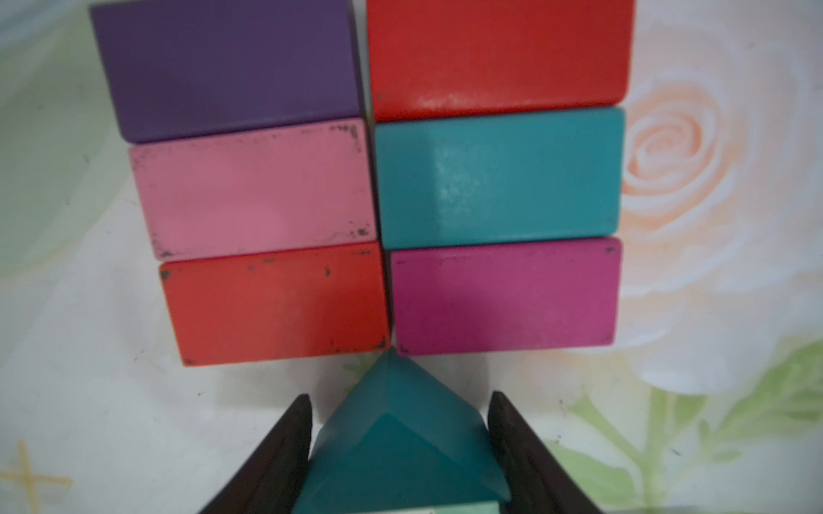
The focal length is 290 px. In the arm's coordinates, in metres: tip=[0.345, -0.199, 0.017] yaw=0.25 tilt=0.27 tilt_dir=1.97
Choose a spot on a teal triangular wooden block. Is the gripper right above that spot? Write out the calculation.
Teal triangular wooden block: pixel (400, 445)
Spot straight below the gripper: (402, 411)
Error right in the image: about 0.001 m
Error up in the image: about 0.011 m, ignoring height (the point only appears below the landing spot because of the viewpoint)
Image right, in the arm's axes = (cos(yaw), sin(yaw)) = (cos(0.25), sin(0.25)) = (0.969, 0.247)
Image up, in the arm's axes = (-sin(yaw), cos(yaw)) = (-0.247, 0.969)
Move = error right * image right + error up * image up = 0.001 * (0.969, 0.247) + 0.011 * (-0.247, 0.969) = (-0.002, 0.011) m
Target = tip + move = (0.345, -0.199) + (-0.002, 0.011) = (0.343, -0.188) m
Distance to move = sqrt((-0.002)^2 + 0.011^2) = 0.011 m
Lined up (within 0.02 m)? 0.011 < 0.02, so yes
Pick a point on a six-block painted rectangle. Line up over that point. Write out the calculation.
Six-block painted rectangle: pixel (253, 191)
Spot straight below the gripper: (402, 411)
Error right in the image: about -0.039 m
Error up in the image: about 0.068 m
Image right, in the arm's axes = (cos(yaw), sin(yaw)) = (cos(0.25), sin(0.25)) = (0.969, 0.247)
Image up, in the arm's axes = (-sin(yaw), cos(yaw)) = (-0.247, 0.969)
Move = error right * image right + error up * image up = -0.039 * (0.969, 0.247) + 0.068 * (-0.247, 0.969) = (-0.055, 0.056) m
Target = tip + move = (0.345, -0.199) + (-0.055, 0.056) = (0.290, -0.143) m
Distance to move = sqrt((-0.055)^2 + 0.056^2) = 0.078 m
Lined up already (within 0.02 m)? 0.078 >= 0.02, so no
